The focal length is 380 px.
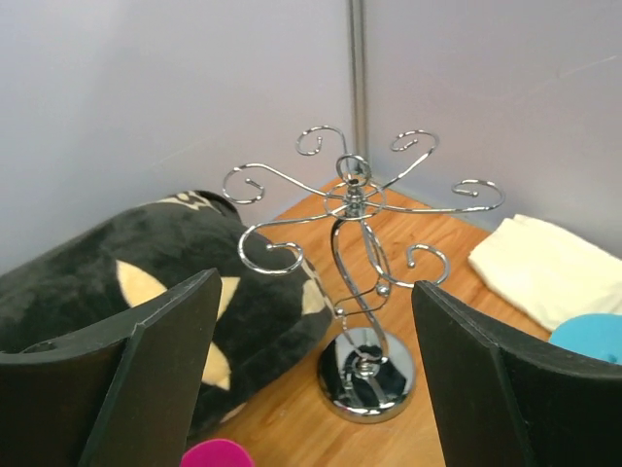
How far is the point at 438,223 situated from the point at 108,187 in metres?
0.624

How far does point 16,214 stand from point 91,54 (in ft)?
0.807

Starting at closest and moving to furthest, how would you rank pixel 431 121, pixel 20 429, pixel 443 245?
pixel 20 429
pixel 443 245
pixel 431 121

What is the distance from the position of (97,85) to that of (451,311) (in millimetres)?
597

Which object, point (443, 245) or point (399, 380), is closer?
point (399, 380)

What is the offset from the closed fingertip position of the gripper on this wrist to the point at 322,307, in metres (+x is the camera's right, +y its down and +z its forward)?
(0.008, 0.077, 0.363)

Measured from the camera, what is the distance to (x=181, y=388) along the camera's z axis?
0.364ft

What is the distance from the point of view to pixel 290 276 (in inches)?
19.41

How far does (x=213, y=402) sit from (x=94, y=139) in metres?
0.414

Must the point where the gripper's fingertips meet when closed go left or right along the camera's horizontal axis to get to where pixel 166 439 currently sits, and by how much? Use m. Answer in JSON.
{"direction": "left", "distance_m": 0.040}

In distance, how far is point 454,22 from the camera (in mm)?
662

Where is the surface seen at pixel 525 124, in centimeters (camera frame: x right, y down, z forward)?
(36.9, -20.0, 66.6)

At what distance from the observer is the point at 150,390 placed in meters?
0.091

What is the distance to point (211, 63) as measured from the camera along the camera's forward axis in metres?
0.632

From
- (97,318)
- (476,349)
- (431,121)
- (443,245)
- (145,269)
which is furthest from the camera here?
(431,121)

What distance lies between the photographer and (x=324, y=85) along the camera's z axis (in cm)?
82.7

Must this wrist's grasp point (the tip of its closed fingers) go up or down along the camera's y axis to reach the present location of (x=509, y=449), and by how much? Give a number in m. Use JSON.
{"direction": "down", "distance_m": 0.023}

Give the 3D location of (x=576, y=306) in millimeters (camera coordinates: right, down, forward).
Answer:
(410, 110, 592)

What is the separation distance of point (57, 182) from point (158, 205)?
16.0 centimetres

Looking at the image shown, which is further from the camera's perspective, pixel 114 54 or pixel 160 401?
pixel 114 54

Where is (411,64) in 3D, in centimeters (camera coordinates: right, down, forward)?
(19.2, -34.9, 76.6)

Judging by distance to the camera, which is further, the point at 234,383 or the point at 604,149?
the point at 604,149

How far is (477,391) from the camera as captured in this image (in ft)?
0.290

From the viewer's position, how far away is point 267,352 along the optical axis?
45.0cm

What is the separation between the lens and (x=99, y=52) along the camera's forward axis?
0.515m

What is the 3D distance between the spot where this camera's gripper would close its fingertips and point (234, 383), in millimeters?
332

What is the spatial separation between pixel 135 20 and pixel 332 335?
552mm
